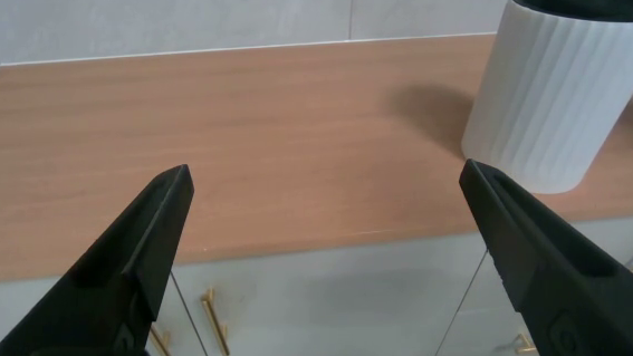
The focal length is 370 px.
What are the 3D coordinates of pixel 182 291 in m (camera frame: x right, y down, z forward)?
(-0.153, 0.130, 0.399)

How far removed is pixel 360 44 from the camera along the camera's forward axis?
2.799 feet

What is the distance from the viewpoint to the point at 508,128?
412 mm

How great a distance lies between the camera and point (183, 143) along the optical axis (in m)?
0.513

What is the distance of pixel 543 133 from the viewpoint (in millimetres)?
393

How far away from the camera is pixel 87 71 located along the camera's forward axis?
2.355 ft

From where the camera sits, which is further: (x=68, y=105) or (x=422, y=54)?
(x=422, y=54)

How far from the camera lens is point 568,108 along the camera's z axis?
0.370m

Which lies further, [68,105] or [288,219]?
[68,105]

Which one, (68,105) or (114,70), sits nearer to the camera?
(68,105)

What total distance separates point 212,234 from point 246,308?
0.130 meters

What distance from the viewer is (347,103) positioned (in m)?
0.616

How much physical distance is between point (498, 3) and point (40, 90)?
0.990m

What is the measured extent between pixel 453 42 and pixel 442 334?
2.125ft

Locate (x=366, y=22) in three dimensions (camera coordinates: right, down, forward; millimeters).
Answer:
(113, -354, 841)

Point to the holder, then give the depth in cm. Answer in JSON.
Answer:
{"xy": [564, 86], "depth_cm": 36.0}

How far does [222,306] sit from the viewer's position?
434 mm

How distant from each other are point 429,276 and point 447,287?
0.053 m
